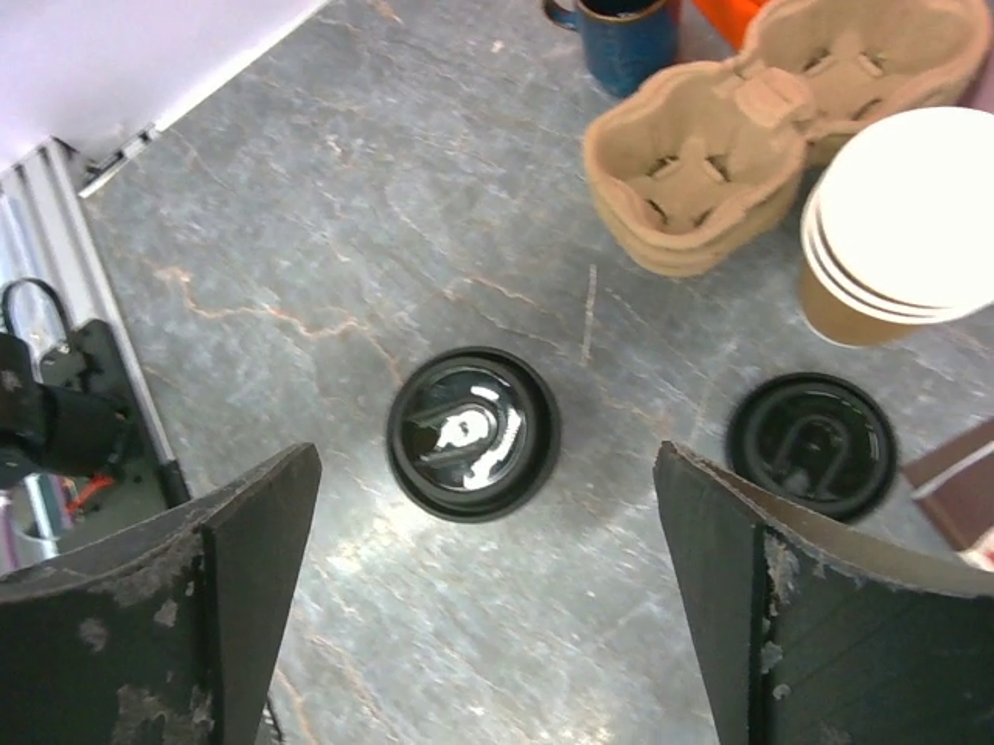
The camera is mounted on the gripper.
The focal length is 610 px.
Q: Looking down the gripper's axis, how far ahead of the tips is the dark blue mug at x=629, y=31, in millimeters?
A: 306
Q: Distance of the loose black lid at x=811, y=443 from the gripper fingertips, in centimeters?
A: 25.0
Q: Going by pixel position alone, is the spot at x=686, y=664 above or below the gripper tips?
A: Below.
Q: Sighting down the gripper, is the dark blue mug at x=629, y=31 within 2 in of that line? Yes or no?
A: No.
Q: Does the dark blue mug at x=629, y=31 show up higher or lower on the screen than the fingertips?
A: Higher.
